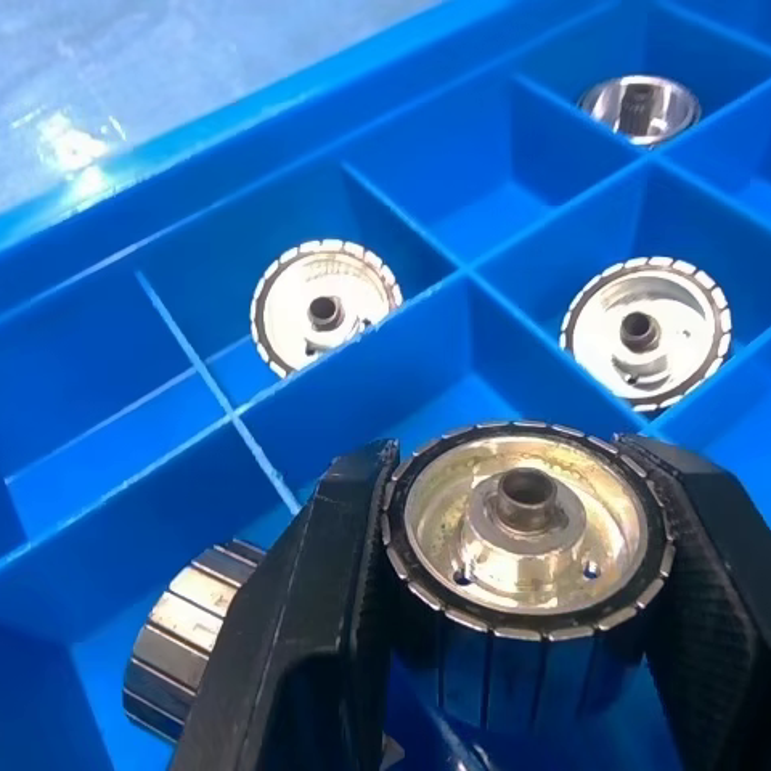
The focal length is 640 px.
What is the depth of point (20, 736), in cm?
10.3
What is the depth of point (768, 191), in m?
0.194
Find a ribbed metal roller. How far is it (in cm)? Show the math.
Location: (529, 545)
Edges: (515, 423), (548, 728)
Size in pixels = √((548 - 515)² + (728 - 423)²) = 307 px
Real size ≈ 3.8 cm
Distance = focal length × real size / size in pixels = 640 × 3.8 / 307 = 7.9 cm
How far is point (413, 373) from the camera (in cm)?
15.2
